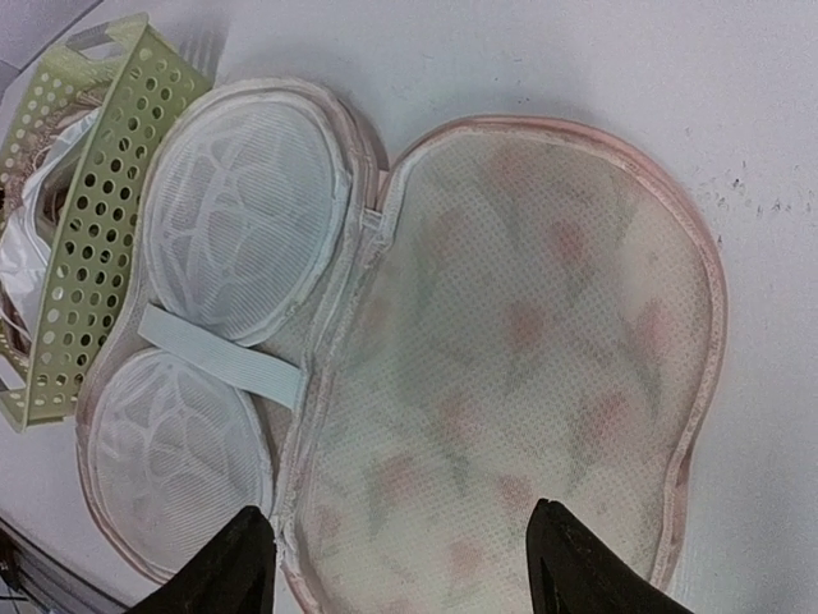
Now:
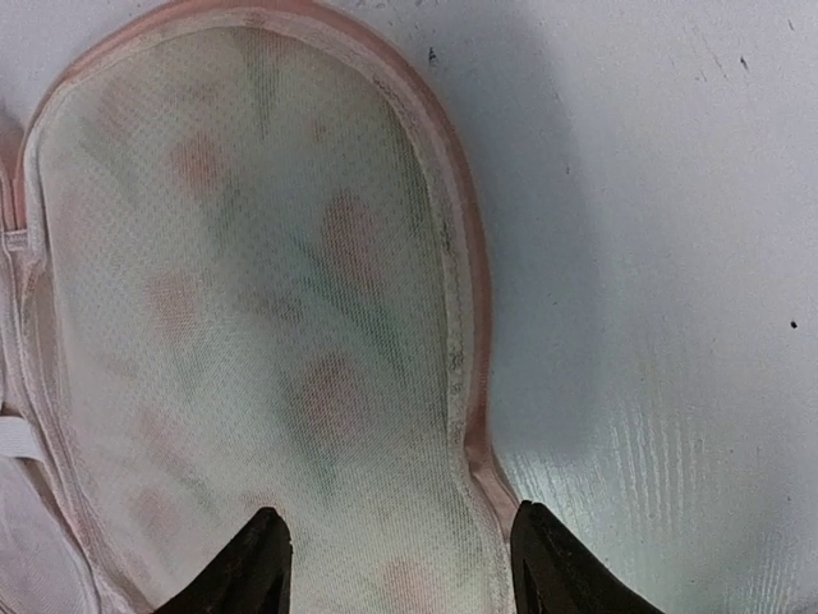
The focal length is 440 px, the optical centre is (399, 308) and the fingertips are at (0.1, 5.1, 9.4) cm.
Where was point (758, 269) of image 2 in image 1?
out of view
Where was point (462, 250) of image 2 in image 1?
[717, 352]
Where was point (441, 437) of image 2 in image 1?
[663, 461]
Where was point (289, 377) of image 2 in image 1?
[587, 399]
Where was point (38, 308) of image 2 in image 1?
[374, 282]
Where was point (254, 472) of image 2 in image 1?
[523, 461]
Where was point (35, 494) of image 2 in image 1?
[254, 430]
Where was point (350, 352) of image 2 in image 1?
[630, 394]
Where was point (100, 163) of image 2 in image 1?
[489, 203]
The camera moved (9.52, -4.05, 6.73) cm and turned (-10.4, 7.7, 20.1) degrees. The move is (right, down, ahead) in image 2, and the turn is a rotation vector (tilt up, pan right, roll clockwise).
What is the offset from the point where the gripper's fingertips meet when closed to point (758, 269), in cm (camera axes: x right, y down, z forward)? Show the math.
In image 1: out of view, so can't triangulate
Depth ~ 9.6 cm
Right of the camera ~ 10.2 cm
Down from the camera ~ -1.1 cm
From the fingertips = (right, down, depth) - fingertips = (10.2, -1.1, 9.6) - (0.1, 5.1, 9.4) = (10.1, -6.2, 0.2) cm
Would the fingertips close on that exact spot? no
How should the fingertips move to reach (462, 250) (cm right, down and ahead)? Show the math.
In image 1: (717, 352)
Lens distortion: too large to triangulate
Depth ~ 11.0 cm
Right of the camera = (x - centre x) * depth / focal length = (462 - 399) * 11.0 / 440 = 1.6 cm
Down from the camera = (y - centre y) * depth / focal length = (250 - 308) * 11.0 / 440 = -1.4 cm
From the fingertips = (right, down, depth) - fingertips = (1.6, -1.4, 11.0) - (0.1, 5.1, 9.4) = (1.5, -6.5, 1.6) cm
Would the fingertips close on that exact spot? no
